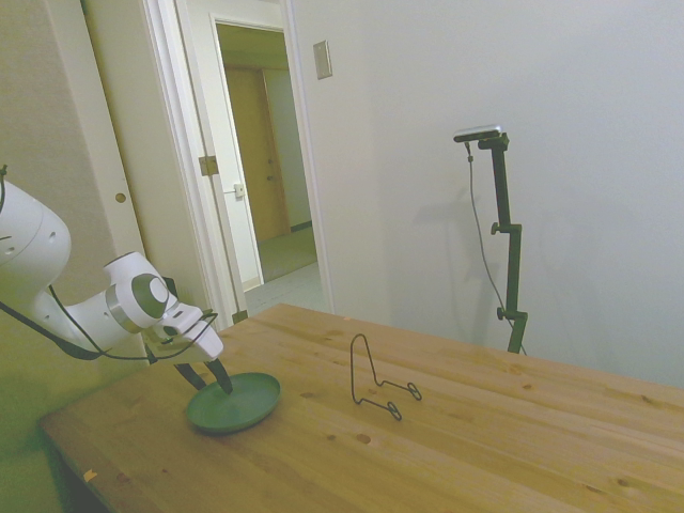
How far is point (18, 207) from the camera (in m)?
0.496
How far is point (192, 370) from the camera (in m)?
0.930
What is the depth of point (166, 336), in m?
0.818
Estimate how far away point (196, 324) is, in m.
0.824
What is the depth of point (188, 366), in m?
0.924
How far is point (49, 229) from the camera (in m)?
0.534
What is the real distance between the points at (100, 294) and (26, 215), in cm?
25.5
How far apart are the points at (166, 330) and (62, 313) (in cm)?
18.0
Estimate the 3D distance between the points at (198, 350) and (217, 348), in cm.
3.8
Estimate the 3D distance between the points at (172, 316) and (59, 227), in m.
0.315
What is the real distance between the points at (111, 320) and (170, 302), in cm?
13.6
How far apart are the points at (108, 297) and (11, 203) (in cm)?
26.2
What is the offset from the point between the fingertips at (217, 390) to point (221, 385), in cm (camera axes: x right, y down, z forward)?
2.2, -2.6, -4.5
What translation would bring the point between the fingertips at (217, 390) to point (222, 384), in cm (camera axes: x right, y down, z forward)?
2.4, -2.8, -4.5
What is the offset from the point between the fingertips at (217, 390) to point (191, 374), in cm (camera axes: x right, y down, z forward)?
-5.8, -3.4, 0.4
